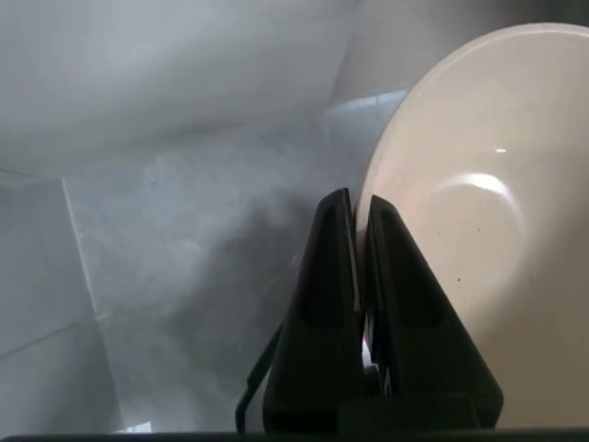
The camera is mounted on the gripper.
Range to the point at (90, 280)?
Approx. 66.6 cm.

Work out how far the point at (27, 103) is from the camera's viewpoint.
Approx. 34.0 cm.

How far does the point at (274, 84) lie from the point of view of this shot?
Approx. 42.8 cm.

The point at (1, 89) or the point at (43, 378), farther from camera?
The point at (43, 378).

When you look at this picture and think about how far things are from the camera, which would you say is nearer, the point at (223, 391) or the point at (11, 174)?
The point at (11, 174).

